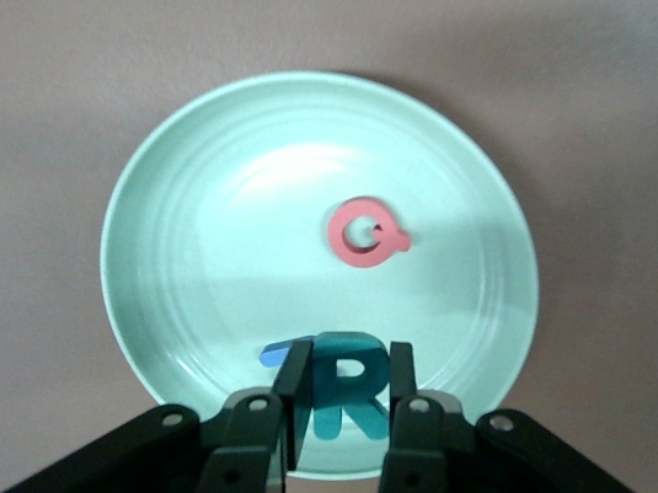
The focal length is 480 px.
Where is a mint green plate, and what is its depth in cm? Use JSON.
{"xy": [221, 268], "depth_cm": 24.0}
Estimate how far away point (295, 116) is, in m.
0.211
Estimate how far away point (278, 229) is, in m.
0.232
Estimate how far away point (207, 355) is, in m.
0.250
